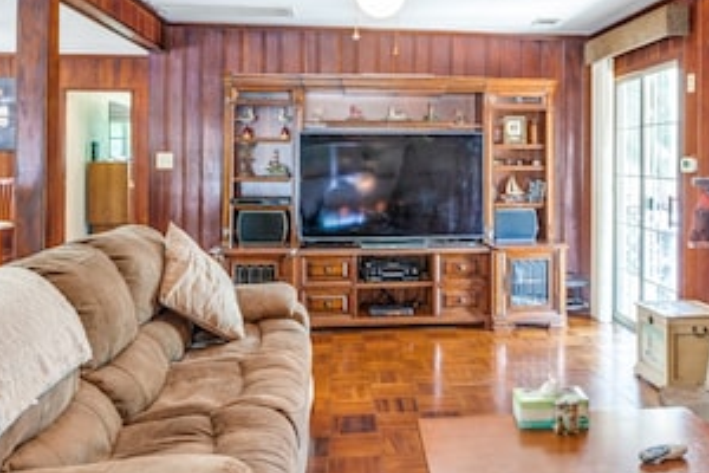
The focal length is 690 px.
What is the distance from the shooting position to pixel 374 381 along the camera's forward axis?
4021 millimetres

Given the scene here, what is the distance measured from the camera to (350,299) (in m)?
5.16

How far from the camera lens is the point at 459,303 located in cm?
522

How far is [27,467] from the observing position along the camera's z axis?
1676mm

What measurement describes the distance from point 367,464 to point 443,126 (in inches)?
114

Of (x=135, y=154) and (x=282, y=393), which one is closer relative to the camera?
(x=282, y=393)

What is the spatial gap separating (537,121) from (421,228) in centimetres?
129

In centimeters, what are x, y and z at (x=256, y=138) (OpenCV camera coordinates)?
(-74, -78, 535)

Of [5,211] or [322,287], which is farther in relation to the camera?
[5,211]

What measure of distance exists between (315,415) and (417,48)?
3096 millimetres

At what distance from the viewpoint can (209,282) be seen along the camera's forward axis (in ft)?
10.1

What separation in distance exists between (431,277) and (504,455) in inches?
126

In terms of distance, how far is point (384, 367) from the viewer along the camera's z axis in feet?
14.0

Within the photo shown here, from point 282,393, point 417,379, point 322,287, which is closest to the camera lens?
point 282,393

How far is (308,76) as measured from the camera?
5070mm

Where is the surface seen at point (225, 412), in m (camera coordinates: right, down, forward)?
(-0.39, 0.53, 2.28)

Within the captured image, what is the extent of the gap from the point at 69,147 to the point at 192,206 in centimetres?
235

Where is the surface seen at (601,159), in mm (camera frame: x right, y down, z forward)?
(1997, -622, 5317)

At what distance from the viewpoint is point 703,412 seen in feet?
10.5

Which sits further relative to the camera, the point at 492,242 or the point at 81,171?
the point at 81,171

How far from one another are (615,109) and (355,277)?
2.44 m

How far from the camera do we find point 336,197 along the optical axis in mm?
5215

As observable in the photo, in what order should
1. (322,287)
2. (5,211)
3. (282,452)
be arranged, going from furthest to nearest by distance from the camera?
(5,211) > (322,287) > (282,452)
